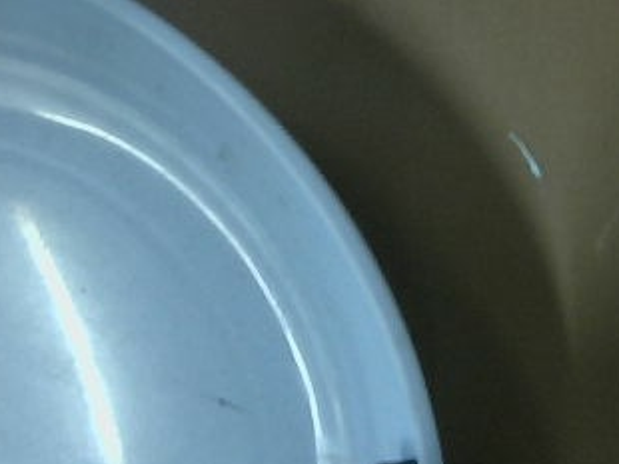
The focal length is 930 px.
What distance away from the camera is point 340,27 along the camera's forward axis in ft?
0.489

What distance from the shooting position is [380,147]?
0.499ft

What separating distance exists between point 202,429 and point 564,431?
0.067m

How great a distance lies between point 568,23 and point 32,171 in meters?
0.099

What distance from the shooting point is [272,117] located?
0.506 ft

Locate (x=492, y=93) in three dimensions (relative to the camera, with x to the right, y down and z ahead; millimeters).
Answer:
(29, -22, 144)

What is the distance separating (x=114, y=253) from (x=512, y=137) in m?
0.076

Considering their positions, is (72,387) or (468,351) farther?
(72,387)

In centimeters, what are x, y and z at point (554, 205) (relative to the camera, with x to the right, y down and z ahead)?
(3.9, -0.4, 14.5)

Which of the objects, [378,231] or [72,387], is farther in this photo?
[72,387]

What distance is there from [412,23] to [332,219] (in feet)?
0.111

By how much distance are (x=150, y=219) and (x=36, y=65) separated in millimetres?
34

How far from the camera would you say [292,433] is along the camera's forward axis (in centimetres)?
17.4

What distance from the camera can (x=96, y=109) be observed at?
0.166 metres

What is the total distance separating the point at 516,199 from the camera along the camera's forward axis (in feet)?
0.482

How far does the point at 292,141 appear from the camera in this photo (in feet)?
0.506

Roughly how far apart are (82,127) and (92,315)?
0.036m

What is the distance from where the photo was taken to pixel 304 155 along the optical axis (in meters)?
0.154

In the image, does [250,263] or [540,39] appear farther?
[250,263]

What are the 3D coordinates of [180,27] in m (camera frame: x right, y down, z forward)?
(-0.022, -0.035, 0.158)

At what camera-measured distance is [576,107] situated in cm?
14.0
